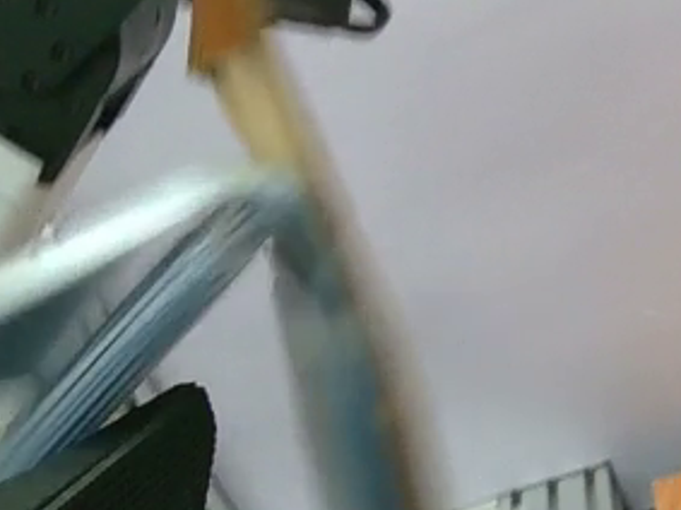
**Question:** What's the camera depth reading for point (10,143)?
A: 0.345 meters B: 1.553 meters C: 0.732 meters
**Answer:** A

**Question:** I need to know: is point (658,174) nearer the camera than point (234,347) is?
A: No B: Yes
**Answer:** B

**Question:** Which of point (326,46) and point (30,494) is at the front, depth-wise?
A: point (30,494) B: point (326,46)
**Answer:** A

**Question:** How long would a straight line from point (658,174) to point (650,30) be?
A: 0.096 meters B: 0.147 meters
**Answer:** A

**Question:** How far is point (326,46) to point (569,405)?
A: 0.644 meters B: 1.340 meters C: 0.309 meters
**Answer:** C

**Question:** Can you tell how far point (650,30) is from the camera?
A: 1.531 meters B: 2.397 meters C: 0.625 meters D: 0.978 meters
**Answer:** C

